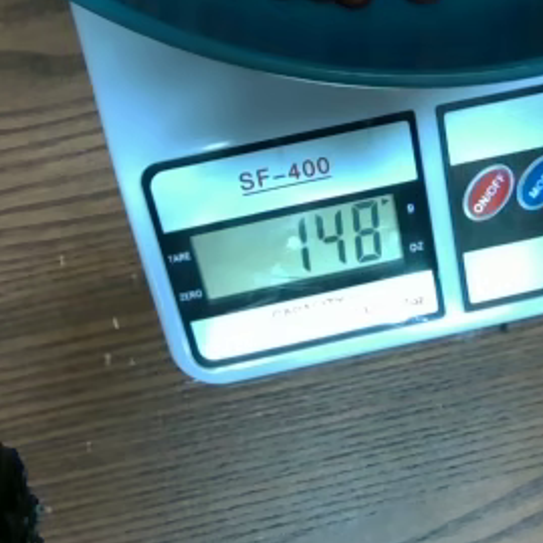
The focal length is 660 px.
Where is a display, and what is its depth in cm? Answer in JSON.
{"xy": [332, 241], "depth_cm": 17.1}
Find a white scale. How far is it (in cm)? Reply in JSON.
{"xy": [366, 221], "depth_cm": 17.1}
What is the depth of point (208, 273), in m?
0.17
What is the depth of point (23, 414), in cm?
19.1
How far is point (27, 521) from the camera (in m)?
0.10
